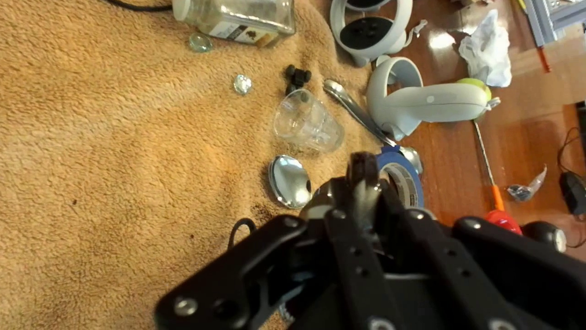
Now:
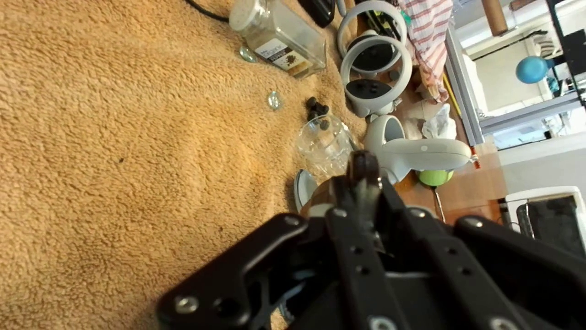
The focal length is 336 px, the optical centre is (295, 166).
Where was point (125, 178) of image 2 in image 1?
[82, 217]
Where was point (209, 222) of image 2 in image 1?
[177, 234]
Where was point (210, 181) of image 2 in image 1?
[174, 194]
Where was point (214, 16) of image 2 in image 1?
[153, 9]
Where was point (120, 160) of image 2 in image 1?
[73, 202]
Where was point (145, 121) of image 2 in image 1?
[93, 155]
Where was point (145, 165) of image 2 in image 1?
[101, 198]
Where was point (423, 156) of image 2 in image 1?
[430, 108]
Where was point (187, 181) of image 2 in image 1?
[147, 202]
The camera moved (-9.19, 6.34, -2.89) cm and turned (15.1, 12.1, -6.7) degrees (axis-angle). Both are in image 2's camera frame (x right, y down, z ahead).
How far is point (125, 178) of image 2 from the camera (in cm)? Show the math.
In image 1: (82, 217)
Lens distortion: small
Without the rotation = (82, 217) rotated by (-15.1, -12.1, 6.7) degrees = (-71, 296)
Disparity in x = -71 − 125 = -196 px
Pixels from centre = -71 − 295 = -366 px
Depth = (focal length × move right − pixels from centre × move ahead) ÷ disparity = (336 × (-9.19) − (-366) × (-2.89)) ÷ (-196) = (-3087.84 − 1057.74) ÷ (-196) = -4145.58 ÷ (-196) = 21.2 cm
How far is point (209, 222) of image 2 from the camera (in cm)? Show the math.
In image 1: (177, 234)
Lens distortion: small
Without the rotation = (177, 234) rotated by (-15.1, -12.1, 6.7) degrees = (58, 325)
Disparity in x = 58 − 209 = -151 px
Pixels from centre = 58 − 295 = -237 px
Depth = (focal length × move right − pixels from centre × move ahead) ÷ disparity = (336 × (-9.19) − (-237) × (-2.89)) ÷ (-151) = (-3087.84 − 684.93) ÷ (-151) = -3772.77 ÷ (-151) = 25.0 cm
